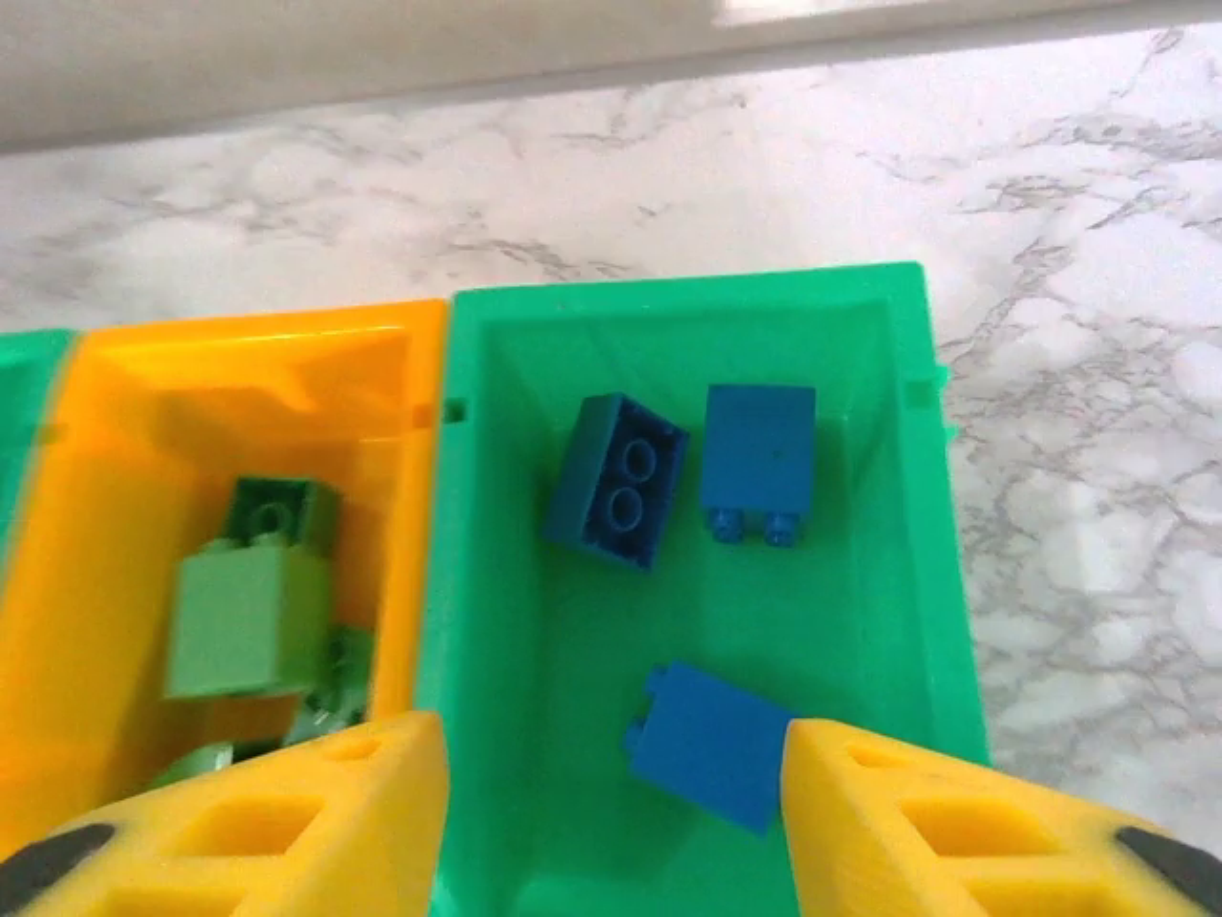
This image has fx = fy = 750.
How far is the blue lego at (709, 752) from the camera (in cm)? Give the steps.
Real span ≈ 3.0 cm
Opposite edges: (688, 799), (738, 690)
Span in pixels = √((738 - 688)² + (799 - 690)²) = 120 px
Depth = focal length × real span / span in pixels = 750 × 3.0 / 120 = 18.8 cm
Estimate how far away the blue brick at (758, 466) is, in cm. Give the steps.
Real span ≈ 3.1 cm
Opposite edges: (703, 466), (814, 466)
Span in pixels = 814 - 703 = 111 px
Depth = focal length × real span / span in pixels = 750 × 3.1 / 111 = 20.9 cm
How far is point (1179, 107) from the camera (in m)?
0.27
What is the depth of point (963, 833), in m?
0.07
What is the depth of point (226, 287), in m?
0.32
